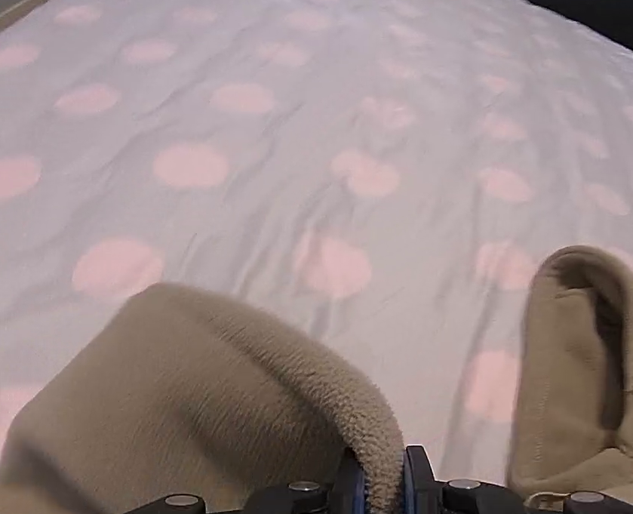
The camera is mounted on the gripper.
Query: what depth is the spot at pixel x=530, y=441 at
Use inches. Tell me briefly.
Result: Looks like 14.4 inches.
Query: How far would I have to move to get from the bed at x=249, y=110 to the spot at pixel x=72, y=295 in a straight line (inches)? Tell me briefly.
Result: Roughly 12.3 inches.
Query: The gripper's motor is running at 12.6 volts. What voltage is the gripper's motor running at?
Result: The gripper's motor is running at 12.6 volts.
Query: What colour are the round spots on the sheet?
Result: Pink
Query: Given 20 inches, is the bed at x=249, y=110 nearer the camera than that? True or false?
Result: false
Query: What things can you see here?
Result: I can see a spotted sheet, some soft brown fabric, and the dark fingers of a gripper.
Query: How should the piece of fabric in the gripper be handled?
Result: Hold it firmly but gently by the edge and lift it slowly so it doesn't slip or snag.
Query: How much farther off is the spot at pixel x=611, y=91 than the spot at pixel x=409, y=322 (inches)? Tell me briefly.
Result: Just about 21.2 inches.
